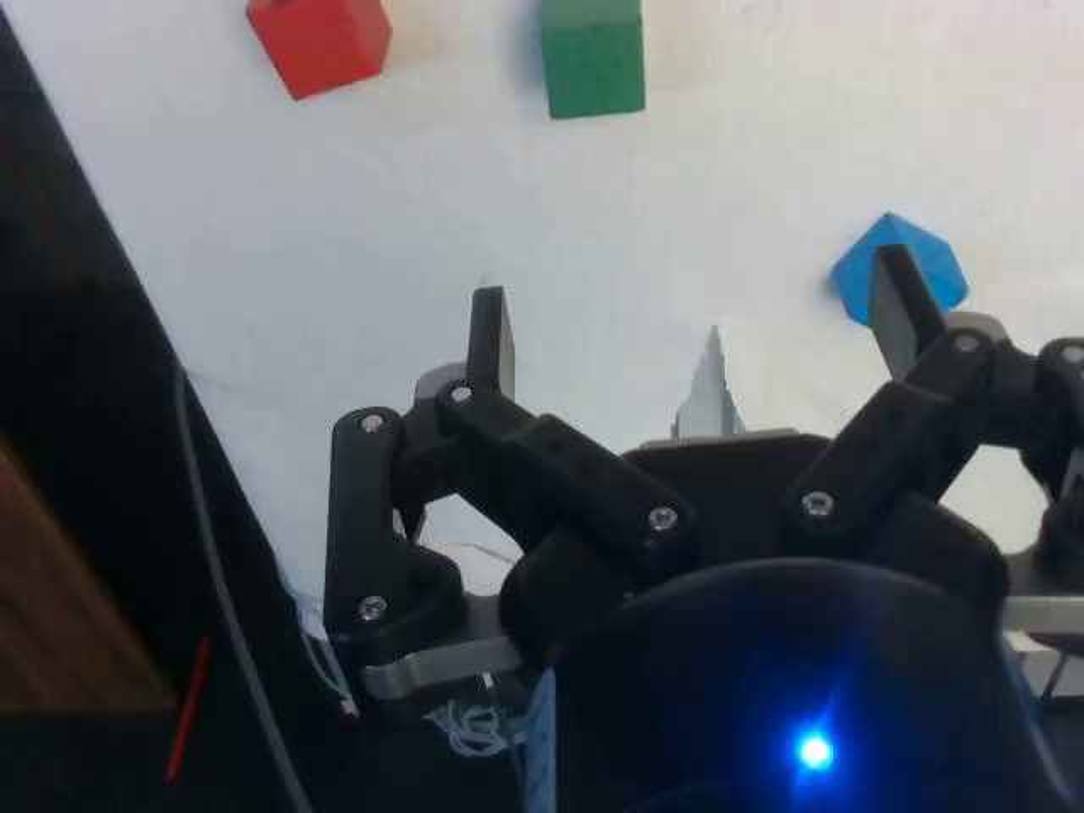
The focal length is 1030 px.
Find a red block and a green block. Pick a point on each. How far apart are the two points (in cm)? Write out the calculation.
Red block: at (317, 38), depth ~ 49.4 cm
Green block: at (595, 60), depth ~ 49.9 cm
Gap across the image ~ 13.3 cm
Depth gap = 49.9 - 49.4 = 0.5 cm
Total distance = sqrt(gap across the image**2 + depth gap**2) = sqrt(13.3**2 + 0.5**2) = 13.3 cm
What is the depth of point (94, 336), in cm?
162.8
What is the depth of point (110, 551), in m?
1.833
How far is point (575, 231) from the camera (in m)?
0.632
